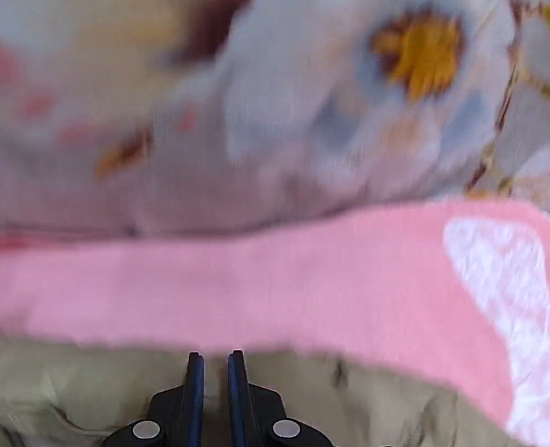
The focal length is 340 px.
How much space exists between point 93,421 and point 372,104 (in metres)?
0.234

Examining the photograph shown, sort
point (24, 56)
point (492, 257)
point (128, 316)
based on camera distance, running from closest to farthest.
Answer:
point (24, 56), point (128, 316), point (492, 257)

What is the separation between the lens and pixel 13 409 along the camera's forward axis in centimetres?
11.6

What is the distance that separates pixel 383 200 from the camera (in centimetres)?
28.4

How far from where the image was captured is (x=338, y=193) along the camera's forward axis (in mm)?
267

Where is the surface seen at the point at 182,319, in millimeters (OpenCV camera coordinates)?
(-62, 64, 214)

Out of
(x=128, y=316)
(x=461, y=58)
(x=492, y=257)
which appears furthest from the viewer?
(x=492, y=257)

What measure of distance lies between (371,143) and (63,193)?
0.227 m

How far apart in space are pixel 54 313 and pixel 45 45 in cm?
19.6

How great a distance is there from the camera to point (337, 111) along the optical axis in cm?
19.9

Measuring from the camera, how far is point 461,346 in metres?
0.189

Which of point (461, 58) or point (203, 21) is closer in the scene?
point (203, 21)

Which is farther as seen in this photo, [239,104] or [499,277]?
[499,277]

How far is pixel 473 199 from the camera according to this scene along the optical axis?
0.280 m

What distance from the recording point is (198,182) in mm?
229

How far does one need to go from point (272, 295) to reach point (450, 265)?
5.74 inches

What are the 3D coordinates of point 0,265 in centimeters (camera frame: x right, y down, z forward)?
(-27.5, 3.2, 25.8)

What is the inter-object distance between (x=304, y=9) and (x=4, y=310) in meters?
0.314

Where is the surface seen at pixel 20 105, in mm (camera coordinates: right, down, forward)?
(-145, -79, 151)

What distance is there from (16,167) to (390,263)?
287 millimetres

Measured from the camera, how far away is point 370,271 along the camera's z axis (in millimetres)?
242

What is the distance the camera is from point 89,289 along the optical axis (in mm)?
238
